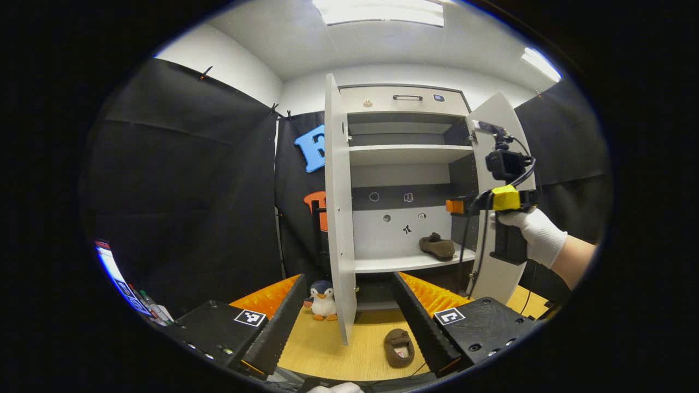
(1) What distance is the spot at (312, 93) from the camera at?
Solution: around 1.552 m
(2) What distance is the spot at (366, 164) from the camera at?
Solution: around 0.816 m
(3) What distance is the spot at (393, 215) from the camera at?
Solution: around 0.836 m
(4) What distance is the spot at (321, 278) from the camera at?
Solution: around 1.225 m
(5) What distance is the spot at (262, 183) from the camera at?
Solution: around 1.090 m
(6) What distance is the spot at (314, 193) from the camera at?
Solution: around 1.228 m
